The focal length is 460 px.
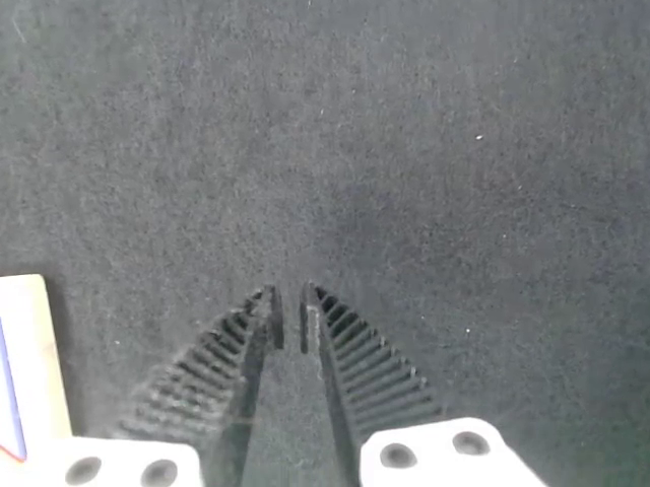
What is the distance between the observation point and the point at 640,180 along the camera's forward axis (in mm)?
143

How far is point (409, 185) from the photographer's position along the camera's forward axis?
146mm

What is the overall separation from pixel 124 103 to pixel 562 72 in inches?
5.36

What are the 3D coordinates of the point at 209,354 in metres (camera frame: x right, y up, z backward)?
(-0.025, -0.027, -0.104)

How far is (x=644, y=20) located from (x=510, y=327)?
0.337 feet

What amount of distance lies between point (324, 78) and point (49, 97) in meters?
0.09

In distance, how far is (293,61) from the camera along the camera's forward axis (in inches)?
5.66

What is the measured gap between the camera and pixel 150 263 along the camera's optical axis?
15.1cm

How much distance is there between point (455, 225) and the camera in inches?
5.77

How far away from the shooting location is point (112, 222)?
15.0 centimetres

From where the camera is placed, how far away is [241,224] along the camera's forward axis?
0.489 ft

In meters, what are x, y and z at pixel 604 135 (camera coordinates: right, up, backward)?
(0.088, 0.031, -0.143)

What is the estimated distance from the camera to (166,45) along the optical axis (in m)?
0.14

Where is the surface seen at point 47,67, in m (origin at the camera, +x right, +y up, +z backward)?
(-0.086, 0.053, -0.146)

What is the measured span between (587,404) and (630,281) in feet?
0.14

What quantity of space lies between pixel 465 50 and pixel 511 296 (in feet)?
0.26

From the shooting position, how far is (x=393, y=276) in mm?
149

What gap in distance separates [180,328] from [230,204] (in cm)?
4.4
